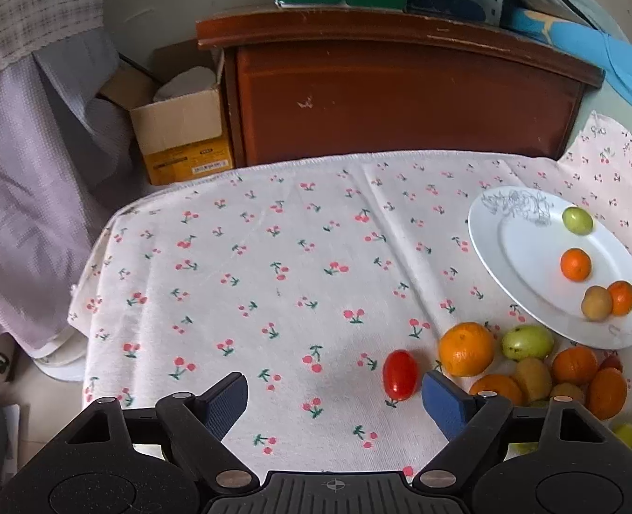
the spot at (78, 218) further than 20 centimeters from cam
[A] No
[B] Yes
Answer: B
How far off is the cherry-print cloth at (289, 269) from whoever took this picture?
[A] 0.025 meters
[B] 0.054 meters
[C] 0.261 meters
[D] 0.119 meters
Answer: C
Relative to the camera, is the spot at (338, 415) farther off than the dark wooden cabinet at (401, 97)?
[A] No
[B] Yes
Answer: A
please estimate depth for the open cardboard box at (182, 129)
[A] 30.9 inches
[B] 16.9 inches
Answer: B
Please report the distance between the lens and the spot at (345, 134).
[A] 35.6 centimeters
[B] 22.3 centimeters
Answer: A
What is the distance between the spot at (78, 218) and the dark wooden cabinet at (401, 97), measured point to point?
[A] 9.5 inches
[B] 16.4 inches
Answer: B
